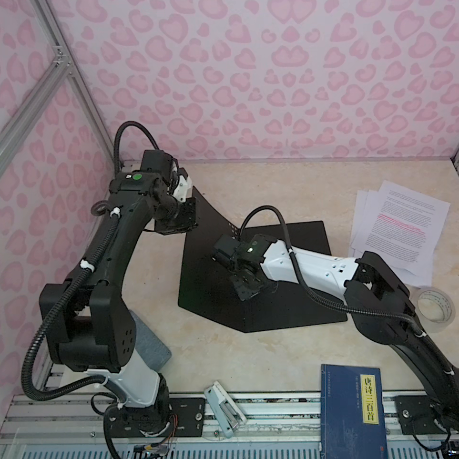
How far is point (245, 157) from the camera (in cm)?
125.1
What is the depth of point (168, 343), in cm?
85.1
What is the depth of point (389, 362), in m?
0.82
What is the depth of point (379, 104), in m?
1.10
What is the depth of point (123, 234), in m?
0.52
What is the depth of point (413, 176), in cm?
120.1
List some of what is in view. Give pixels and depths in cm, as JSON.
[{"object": "white bracket on rail", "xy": [230, 417], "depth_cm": 73.3}, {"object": "top printed paper sheet", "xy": [408, 225], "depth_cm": 106.7}, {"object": "blue book", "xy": [352, 424], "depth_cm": 72.9}, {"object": "clear tape roll", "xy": [435, 309], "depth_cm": 90.3}, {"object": "grey sponge block", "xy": [154, 351], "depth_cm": 80.7}]
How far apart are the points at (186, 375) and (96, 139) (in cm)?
76.1
